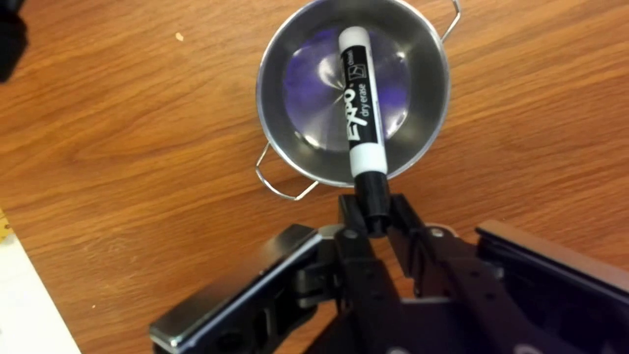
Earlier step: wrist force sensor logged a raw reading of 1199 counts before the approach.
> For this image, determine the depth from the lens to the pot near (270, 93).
Around 20 centimetres
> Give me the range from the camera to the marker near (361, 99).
Around 18 centimetres
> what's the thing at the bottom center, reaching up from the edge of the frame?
It's the black robot gripper.
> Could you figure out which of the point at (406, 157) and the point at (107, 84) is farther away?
The point at (107, 84)
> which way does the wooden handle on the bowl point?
The handles are metal wire, not wood.
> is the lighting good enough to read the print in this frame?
Yes, the scene is bright enough that the large brand lettering is readable.
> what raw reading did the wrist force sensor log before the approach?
It logged 1199 counts.
